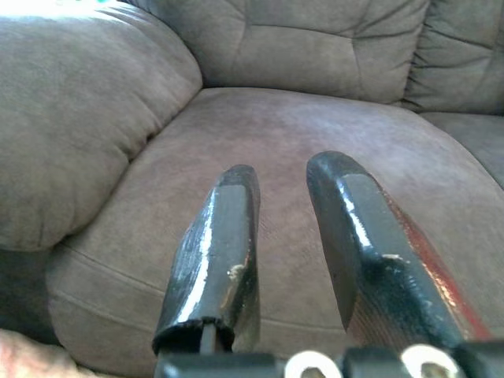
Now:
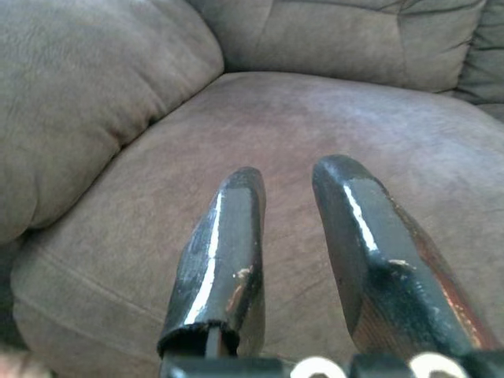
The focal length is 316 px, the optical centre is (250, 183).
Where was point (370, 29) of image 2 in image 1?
[330, 50]
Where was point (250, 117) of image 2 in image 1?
[237, 131]
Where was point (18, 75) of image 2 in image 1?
[53, 106]
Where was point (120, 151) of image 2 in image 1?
[129, 165]
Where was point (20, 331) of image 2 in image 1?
[55, 324]
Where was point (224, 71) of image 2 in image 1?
[203, 86]
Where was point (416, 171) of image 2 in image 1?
[375, 171]
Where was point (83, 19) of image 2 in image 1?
[89, 50]
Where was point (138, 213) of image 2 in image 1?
[156, 217]
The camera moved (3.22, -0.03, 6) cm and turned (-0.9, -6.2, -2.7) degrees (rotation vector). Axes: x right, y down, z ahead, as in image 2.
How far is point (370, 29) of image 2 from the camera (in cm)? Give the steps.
Same point in image 1: (330, 50)
Lens distortion: small
With the camera's turn undone = (330, 50) rotated by (0.9, 6.2, 2.7) degrees = (375, 44)
Disparity in y = 44 - 29 = 15 px
Pixels from centre = 44 - 183 = -139 px
Depth = (focal length · move down - pixels from centre · move ahead) / disparity = (316 · (-0.03) - (-139) · 6) / 15 = (-9.48 - (-834)) / 15 = 824.52 / 15 = 55.0 cm
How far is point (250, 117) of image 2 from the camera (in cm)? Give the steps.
Same point in image 1: (237, 131)
Lens distortion: small
With the camera's turn undone = (237, 131) rotated by (0.9, 6.2, 2.7) degrees = (274, 126)
Disparity in x = 274 - 250 = 24 px
Pixels from centre = 274 - 250 = 24 px
Depth = (focal length · move right - pixels from centre · move ahead) / disparity = (316 · 3.22 - 24 · 6) / 24 = (1017.52 - 144) / 24 = 873.52 / 24 = 36.4 cm
